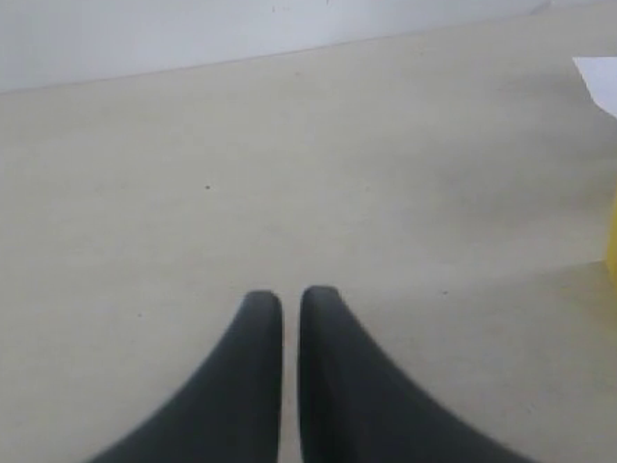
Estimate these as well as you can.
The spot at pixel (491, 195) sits 46 cm from the camera.
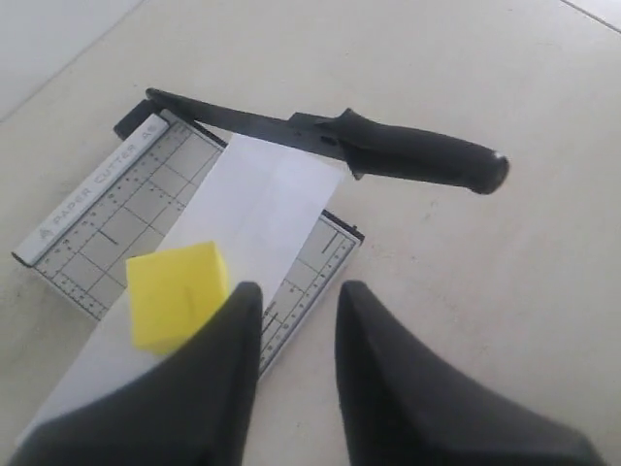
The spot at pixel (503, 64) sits 50 cm from the camera.
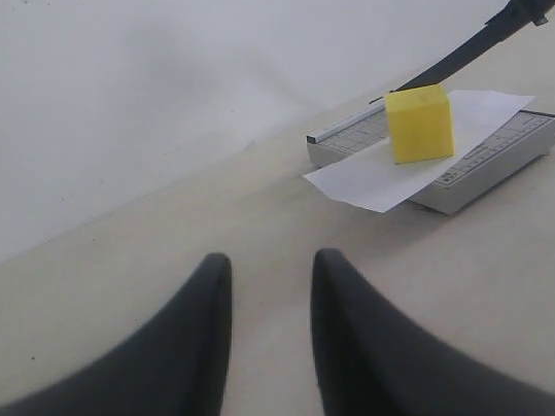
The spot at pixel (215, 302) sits 9 cm from the camera.
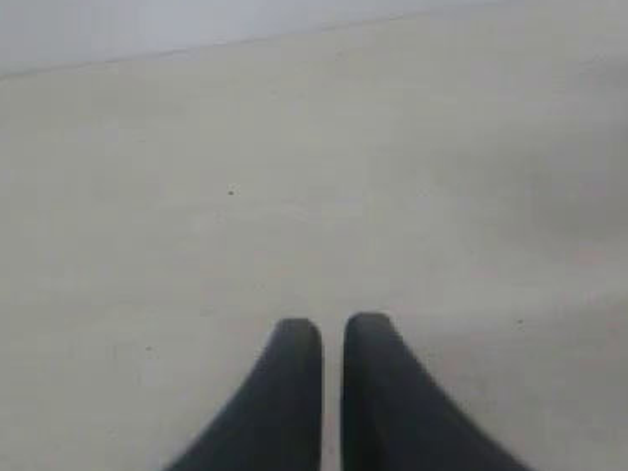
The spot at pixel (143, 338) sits 40 cm from the camera.
